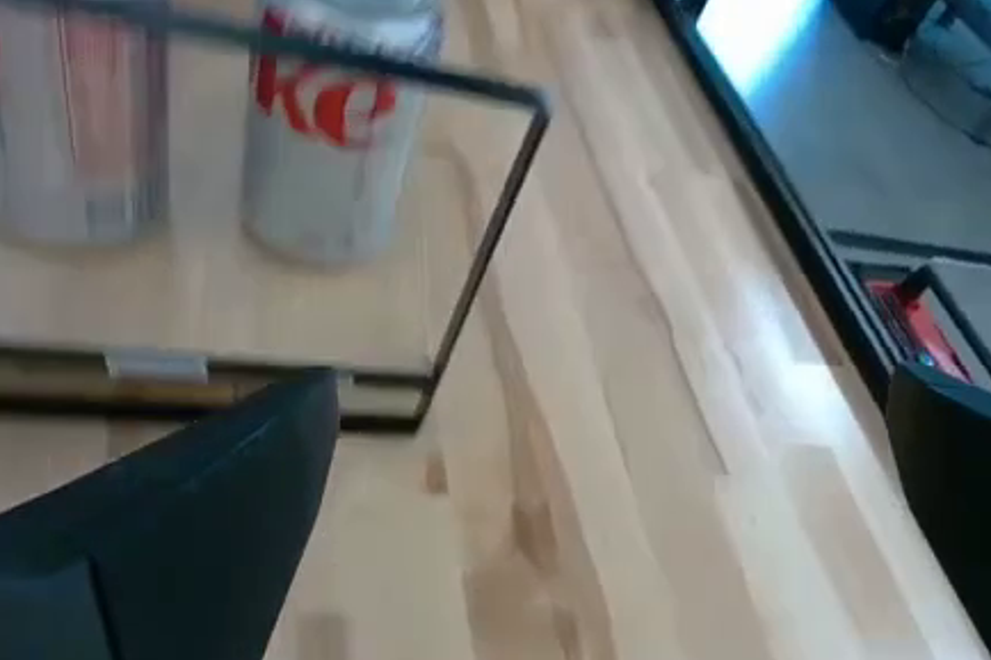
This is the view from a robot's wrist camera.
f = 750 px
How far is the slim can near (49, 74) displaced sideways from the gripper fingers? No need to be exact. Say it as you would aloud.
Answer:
six inches to the left
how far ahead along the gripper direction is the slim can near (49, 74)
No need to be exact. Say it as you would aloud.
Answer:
five inches
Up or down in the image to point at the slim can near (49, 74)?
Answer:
up
